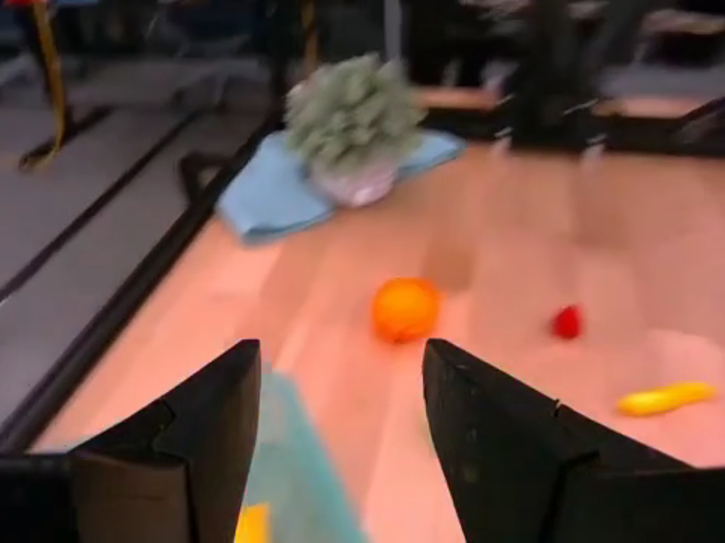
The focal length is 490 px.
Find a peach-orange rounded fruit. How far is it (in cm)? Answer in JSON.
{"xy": [405, 309], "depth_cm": 38.4}
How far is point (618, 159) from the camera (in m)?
0.582
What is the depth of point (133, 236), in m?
2.014
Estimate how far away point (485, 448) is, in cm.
7.6
